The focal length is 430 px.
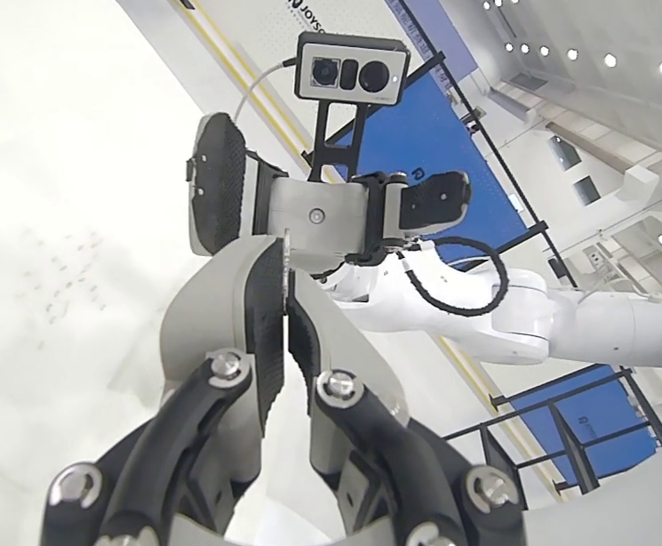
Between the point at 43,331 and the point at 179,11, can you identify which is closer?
the point at 43,331

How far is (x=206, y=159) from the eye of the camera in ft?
0.613

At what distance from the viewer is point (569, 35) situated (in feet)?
22.768

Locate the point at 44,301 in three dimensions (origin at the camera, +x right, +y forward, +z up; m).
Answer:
(-0.226, 0.313, -0.023)

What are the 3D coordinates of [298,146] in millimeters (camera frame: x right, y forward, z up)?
(-254, 3286, 977)

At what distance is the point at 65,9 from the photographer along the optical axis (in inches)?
20.19

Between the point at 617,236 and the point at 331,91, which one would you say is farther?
the point at 617,236

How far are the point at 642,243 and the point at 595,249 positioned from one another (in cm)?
75.8

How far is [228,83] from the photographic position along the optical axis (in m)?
2.861

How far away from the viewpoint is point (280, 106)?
313.8 centimetres

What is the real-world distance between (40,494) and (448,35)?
266.08 inches

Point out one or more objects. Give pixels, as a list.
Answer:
- small silver key (289, 251)

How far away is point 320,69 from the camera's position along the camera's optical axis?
254 mm

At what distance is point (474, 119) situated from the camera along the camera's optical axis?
2.985m

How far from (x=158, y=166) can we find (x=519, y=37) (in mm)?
8687

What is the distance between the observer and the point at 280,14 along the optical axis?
279.6 cm

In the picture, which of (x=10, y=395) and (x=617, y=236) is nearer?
(x=10, y=395)

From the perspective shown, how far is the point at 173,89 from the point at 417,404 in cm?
259.8
